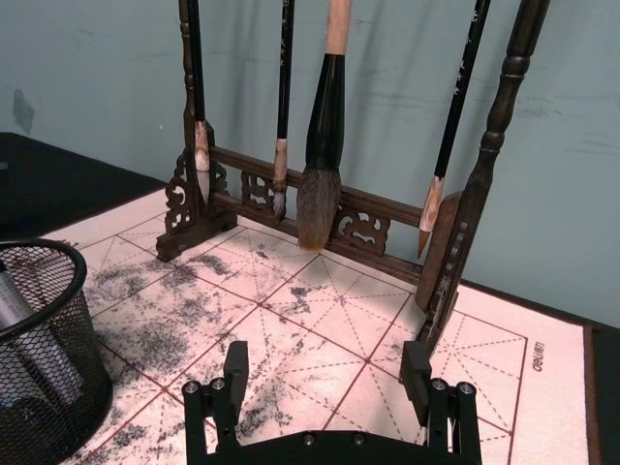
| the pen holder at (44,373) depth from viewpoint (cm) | 18.1 |
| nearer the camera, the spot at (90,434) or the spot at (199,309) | spot at (90,434) |
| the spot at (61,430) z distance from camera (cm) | 20.0 |
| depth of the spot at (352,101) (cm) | 37.8 |
